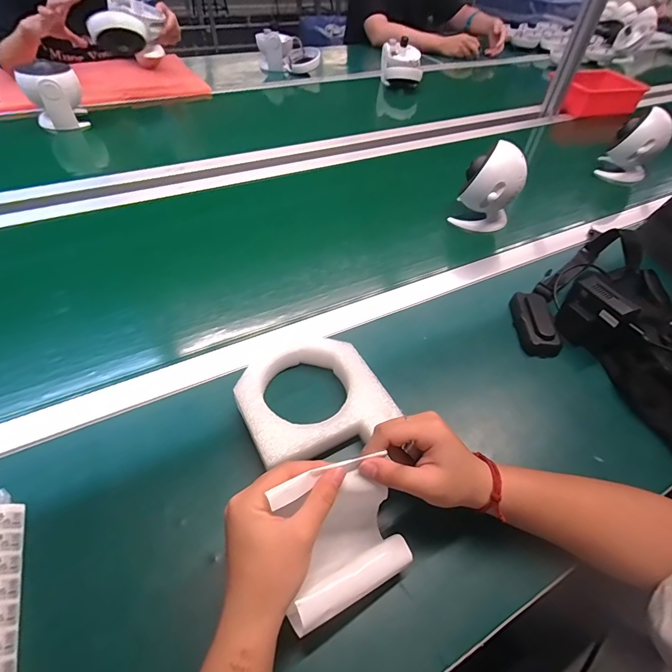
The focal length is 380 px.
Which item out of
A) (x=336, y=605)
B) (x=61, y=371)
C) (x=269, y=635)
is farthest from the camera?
(x=61, y=371)

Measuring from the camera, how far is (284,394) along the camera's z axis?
0.475 metres

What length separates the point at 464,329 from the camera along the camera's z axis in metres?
0.510

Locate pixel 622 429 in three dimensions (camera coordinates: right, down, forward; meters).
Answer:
(0.338, 0.111, 0.436)

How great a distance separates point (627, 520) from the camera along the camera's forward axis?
0.314 meters

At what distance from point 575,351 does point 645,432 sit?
126 millimetres

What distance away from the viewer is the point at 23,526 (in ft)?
1.122

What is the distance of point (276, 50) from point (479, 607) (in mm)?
1476

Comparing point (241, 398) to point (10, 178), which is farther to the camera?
point (10, 178)

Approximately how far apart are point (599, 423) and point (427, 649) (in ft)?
1.042

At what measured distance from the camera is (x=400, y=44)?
1.178m

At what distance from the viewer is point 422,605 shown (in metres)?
0.318

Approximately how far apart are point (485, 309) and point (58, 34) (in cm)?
115.9

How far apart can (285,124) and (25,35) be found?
0.693 meters

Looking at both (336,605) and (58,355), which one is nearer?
(336,605)

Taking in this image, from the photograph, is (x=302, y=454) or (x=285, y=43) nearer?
(x=302, y=454)

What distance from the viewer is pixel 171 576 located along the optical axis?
1.114 feet

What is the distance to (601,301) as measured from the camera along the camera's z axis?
47.6 cm

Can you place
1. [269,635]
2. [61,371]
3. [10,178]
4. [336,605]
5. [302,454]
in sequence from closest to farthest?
[269,635]
[336,605]
[302,454]
[61,371]
[10,178]

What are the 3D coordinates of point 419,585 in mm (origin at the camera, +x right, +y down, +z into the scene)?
(73, 219, 327)

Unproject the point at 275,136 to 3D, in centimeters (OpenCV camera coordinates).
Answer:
(-21.0, -69.7, 134.5)

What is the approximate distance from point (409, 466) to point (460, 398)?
0.187 meters

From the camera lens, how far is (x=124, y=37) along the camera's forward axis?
86.7 centimetres
